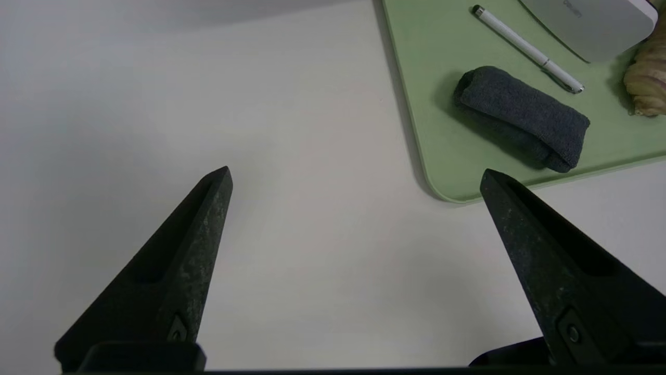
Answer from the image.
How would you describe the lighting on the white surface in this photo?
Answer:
Dim and uneven, with soft shadows
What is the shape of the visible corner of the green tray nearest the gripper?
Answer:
Rounded
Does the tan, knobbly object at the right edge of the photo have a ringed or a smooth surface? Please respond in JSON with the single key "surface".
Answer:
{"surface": "ringed"}
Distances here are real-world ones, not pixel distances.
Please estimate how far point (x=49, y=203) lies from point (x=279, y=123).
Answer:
22.6 cm.
